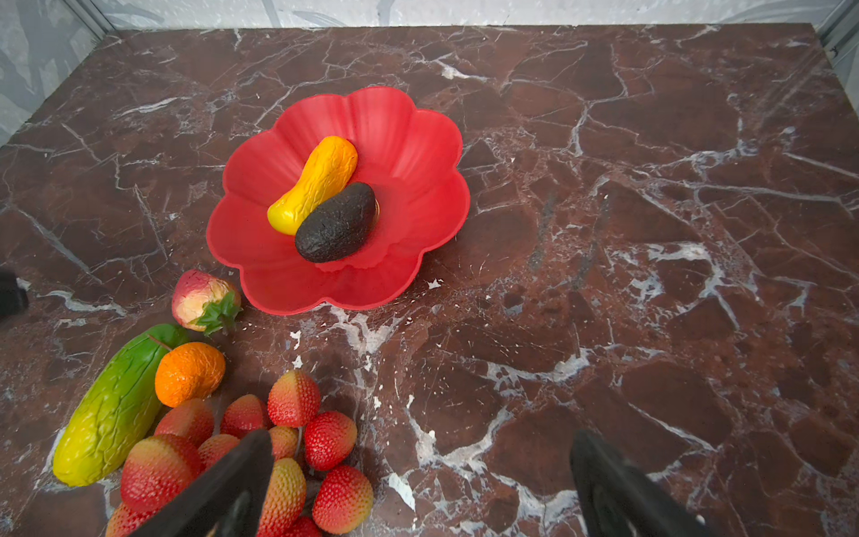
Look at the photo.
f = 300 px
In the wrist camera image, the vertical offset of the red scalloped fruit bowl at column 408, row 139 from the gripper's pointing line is 2 inches up.
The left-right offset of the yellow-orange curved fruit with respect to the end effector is 4 inches to the left.
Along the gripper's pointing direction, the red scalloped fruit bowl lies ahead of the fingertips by 12 inches.
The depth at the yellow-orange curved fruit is 12 inches.
